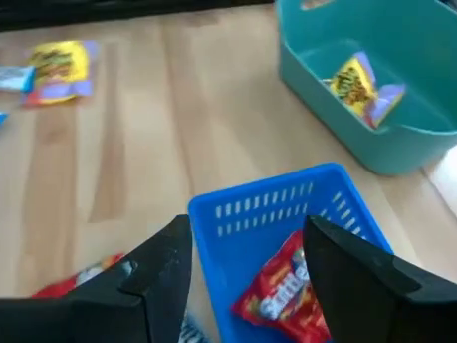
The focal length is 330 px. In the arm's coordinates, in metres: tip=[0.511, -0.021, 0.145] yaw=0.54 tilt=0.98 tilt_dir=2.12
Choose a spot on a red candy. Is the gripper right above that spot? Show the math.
Red candy: at (282, 289)
Where the gripper would land: (242, 321)
Offset right in the image ≈ 0.028 m
Offset up in the image ≈ 0.018 m
Image right, in the arm's axes = (cos(yaw), sin(yaw)) = (cos(0.54), sin(0.54)) = (0.858, 0.514)
Image up, in the arm's axes = (-sin(yaw), cos(yaw)) = (-0.514, 0.858)
Move = offset right · image right + offset up · image up = 0.028 · (0.858, 0.514) + 0.018 · (-0.514, 0.858) = (0.015, 0.030) m
Goal = tip + move = (0.511, -0.021) + (0.015, 0.030) = (0.526, 0.009) m
Distance to move = √(0.015² + 0.030²) = 0.034 m
Lined up (within 0.02 m)? 0.034 ≥ 0.02, so no
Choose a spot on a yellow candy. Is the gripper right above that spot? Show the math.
Yellow candy: at (357, 85)
Where the gripper would land: (242, 321)
Offset right in the image ≈ 0.119 m
Offset up in the image ≈ 0.208 m
Image right, in the arm's axes = (cos(yaw), sin(yaw)) = (cos(0.54), sin(0.54)) = (0.858, 0.514)
Image up, in the arm's axes = (-sin(yaw), cos(yaw)) = (-0.514, 0.858)
Move = offset right · image right + offset up · image up = 0.119 · (0.858, 0.514) + 0.208 · (-0.514, 0.858) = (-0.005, 0.240) m
Goal = tip + move = (0.511, -0.021) + (-0.005, 0.240) = (0.506, 0.219) m
Distance to move = √((-0.005)² + 0.240²) = 0.240 m
Lined up (within 0.02 m)? 0.240 ≥ 0.02, so no
